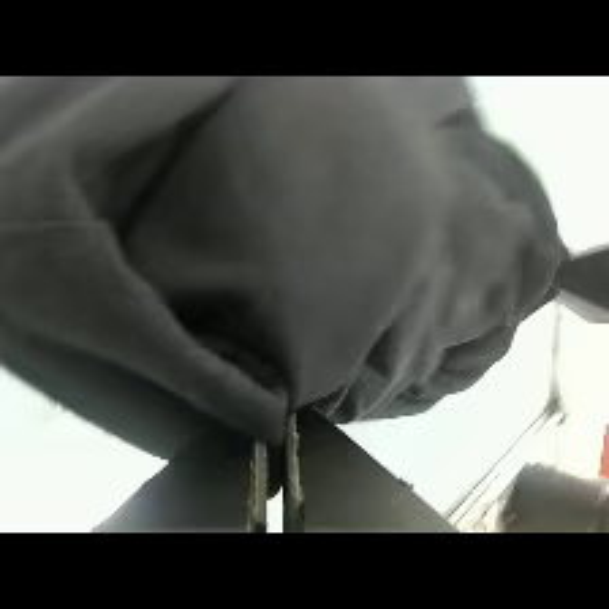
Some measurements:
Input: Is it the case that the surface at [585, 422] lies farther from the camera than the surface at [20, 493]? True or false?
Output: True
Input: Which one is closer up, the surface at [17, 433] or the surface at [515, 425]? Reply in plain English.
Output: The surface at [17, 433] sits closer.
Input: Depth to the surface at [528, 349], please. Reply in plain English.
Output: Estimated at 602 mm.
